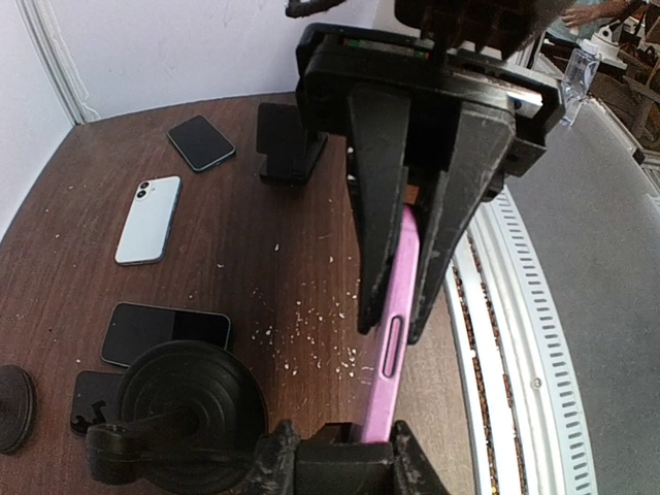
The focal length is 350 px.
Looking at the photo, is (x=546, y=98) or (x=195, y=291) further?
(x=195, y=291)

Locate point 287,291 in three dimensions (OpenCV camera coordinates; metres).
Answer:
(-0.055, 0.035, 0.362)

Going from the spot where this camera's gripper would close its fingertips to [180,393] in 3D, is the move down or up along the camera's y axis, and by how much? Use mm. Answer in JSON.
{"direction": "down", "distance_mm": 39}

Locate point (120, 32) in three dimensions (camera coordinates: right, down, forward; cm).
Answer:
(-44.2, -45.6, 50.2)

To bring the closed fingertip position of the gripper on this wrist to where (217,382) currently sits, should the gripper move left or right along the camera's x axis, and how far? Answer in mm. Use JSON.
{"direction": "left", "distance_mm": 85}

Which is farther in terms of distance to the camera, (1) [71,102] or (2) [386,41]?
(1) [71,102]

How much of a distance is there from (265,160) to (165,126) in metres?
0.242

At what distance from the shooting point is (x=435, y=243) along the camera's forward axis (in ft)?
0.333

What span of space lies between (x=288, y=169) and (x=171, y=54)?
0.427 meters

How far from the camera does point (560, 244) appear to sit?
1.290 ft

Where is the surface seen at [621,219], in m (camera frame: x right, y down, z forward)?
(0.445, -0.062, 0.422)

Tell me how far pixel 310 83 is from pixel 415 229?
0.058m

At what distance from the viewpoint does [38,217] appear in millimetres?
434

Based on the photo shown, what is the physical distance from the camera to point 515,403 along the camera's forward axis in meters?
0.287

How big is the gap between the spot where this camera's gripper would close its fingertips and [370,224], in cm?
6.4

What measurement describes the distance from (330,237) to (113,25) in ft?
2.072

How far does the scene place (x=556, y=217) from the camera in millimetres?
421

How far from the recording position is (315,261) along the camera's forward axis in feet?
1.256

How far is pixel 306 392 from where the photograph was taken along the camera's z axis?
30.2cm

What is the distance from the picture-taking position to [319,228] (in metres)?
0.410

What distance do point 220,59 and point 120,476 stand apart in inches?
28.22

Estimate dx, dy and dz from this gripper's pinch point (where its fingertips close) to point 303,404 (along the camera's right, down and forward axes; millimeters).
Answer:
(-33, 79, 202)

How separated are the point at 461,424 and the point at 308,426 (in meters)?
0.139

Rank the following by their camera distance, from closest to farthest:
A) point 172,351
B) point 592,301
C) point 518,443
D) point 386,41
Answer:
point 386,41 < point 172,351 < point 518,443 < point 592,301

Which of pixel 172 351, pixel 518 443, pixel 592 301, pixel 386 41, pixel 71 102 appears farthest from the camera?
pixel 71 102

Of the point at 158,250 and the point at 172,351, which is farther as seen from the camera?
the point at 158,250

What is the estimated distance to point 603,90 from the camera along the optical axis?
1.254 m
